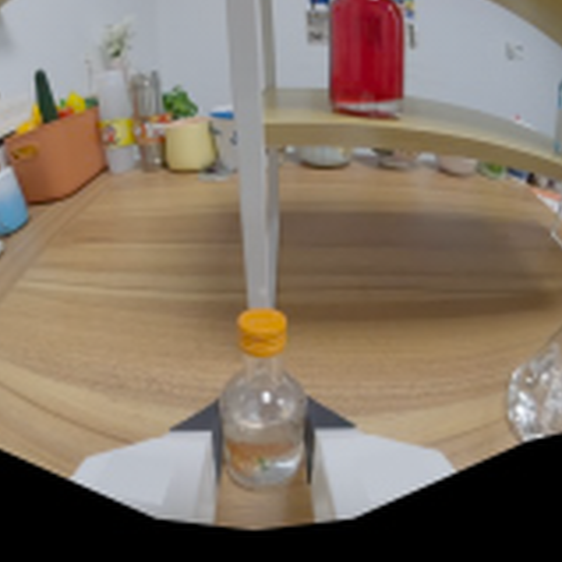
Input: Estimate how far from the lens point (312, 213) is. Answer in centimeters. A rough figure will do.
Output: Around 39 centimeters.
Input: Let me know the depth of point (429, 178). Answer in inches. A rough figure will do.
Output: 20 inches.
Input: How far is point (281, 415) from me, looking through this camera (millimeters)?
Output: That's 105 millimeters.
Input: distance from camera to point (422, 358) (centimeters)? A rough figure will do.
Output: Around 21 centimeters.
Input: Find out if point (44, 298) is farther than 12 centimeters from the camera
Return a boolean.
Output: true
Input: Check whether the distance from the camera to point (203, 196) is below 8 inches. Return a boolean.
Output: false
